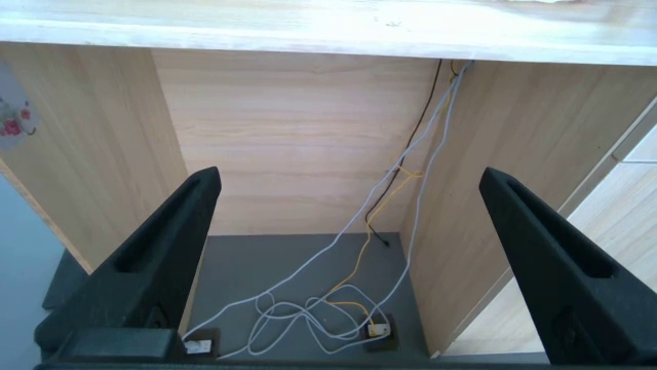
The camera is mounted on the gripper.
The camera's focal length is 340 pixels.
[request] In terms of distance from the camera, by what margin does point (382, 112) exceed point (486, 256)?
[reply] approximately 20.2 cm
[request] In terms of distance from the camera, by what margin does point (336, 304) exceed point (110, 58)?
[reply] approximately 56.5 cm
[request] In terms of distance from the camera, by what margin does point (375, 283) exceed point (140, 113)?
[reply] approximately 50.7 cm
[request] Please report the distance between the lens and point (55, 258).
[reply] approximately 117.1 cm
[request] How far apart, point to point, are point (382, 112) and point (486, 256)?
[reply] approximately 47.5 cm
